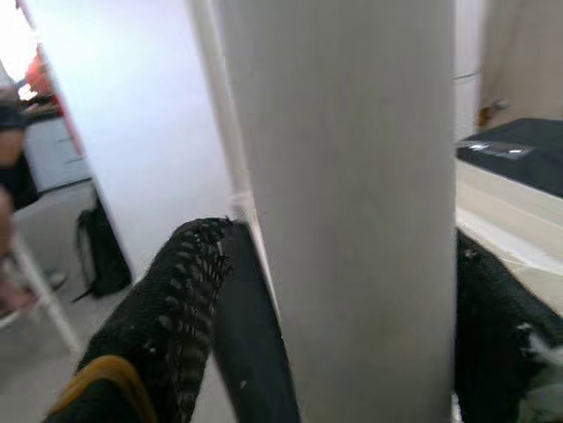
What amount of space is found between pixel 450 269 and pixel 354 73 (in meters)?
0.04

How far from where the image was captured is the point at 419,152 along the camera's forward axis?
54mm

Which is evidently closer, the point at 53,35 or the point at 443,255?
the point at 443,255

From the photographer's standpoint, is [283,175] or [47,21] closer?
[283,175]

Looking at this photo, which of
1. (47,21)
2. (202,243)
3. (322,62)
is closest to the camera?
(322,62)

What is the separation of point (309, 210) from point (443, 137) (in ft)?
0.08

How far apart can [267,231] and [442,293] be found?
3.2 centimetres

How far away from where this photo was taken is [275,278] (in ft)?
0.22

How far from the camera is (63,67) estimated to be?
0.84 metres

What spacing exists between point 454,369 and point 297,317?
33 millimetres

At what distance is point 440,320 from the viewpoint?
6.2 centimetres

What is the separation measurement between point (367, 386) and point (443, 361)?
0.01m

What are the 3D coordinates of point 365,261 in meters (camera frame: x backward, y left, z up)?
(-0.056, -0.013, -0.008)

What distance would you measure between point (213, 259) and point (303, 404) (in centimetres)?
3.6

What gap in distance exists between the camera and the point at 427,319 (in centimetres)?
6.1

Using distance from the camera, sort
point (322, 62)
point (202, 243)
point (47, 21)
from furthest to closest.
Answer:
point (47, 21), point (202, 243), point (322, 62)

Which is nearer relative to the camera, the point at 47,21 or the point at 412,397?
the point at 412,397

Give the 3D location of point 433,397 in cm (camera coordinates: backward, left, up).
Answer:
(-6.5, -2.8, -3.5)

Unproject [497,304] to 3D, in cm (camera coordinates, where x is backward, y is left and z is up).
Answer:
(-6.0, -3.7, -1.6)

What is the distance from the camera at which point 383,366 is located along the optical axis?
0.06 metres

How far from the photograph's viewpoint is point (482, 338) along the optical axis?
63 mm

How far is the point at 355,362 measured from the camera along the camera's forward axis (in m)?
0.06

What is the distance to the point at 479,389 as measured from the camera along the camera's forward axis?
0.06m
